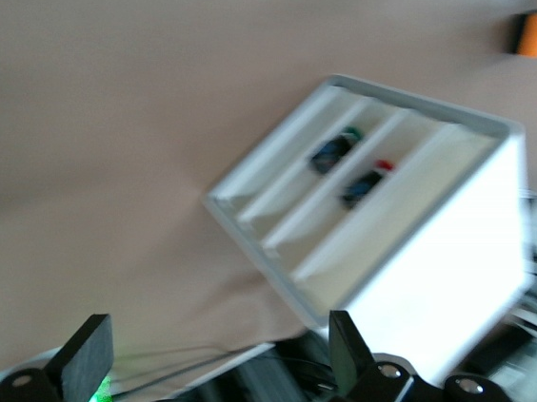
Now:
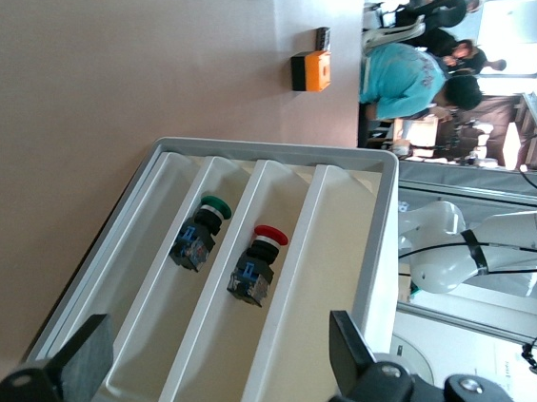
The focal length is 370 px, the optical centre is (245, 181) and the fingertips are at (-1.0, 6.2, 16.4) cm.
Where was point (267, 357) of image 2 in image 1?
[333, 238]
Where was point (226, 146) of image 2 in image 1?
[384, 92]
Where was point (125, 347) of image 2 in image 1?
[260, 206]
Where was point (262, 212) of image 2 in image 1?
[387, 149]
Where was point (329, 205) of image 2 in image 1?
[438, 155]
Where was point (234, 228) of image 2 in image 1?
[357, 153]
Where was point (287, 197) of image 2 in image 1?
[413, 142]
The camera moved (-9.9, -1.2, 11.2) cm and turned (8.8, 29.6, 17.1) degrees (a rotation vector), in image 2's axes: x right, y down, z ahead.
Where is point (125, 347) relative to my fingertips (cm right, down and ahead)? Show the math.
In image 1: (260, 206)
Lens distortion: small
Without the rotation = (260, 206) rotated by (-8.8, -29.6, -17.1) degrees = (73, 296)
Disparity in x = 73 − 125 = -52 px
Pixels from centre = 73 − 245 = -172 px
Depth = (focal length × move right − pixels from centre × move ahead) / disparity = (370 × (-9.9) − (-172) × 11.2) / (-52) = (-3663 − (-1926.4)) / (-52) = -1736.6 / (-52) = 33.4 cm
Right of the camera ≈ -10.9 cm
Down from the camera ≈ 15.1 cm
Offset = (right, down, depth) − fingertips = (-10.9, 15.1, 33.4) − (-1.0, 6.2, 16.4) = (-9.9, 8.9, 17.0) cm
If I closed now, would that point be between the fingertips? no
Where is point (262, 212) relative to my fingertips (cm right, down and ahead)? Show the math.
In image 1: (387, 149)
Lens distortion: small
Without the rotation = (387, 149) rotated by (-8.8, -29.6, -17.1) degrees = (185, 196)
Disparity in x = 185 − 262 = -77 px
Pixels from centre = 185 − 245 = -60 px
Depth = (focal length × move right − pixels from centre × move ahead) / disparity = (370 × (-9.9) − (-60) × 11.2) / (-77) = (-3663 − (-672)) / (-77) = -2991 / (-77) = 38.8 cm
Right of the camera = (x − centre x) × depth / focal length = (262 − 245) × 38.8 / 370 = 1.8 cm
Down from the camera = (y − centre y) × depth / focal length = (212 − 181) × 38.8 / 370 = 3.3 cm
Offset = (right, down, depth) − fingertips = (1.8, 3.3, 38.8) − (-1.0, 6.2, 16.4) = (2.8, -2.9, 22.4) cm
If I closed now, would that point be between the fingertips? no
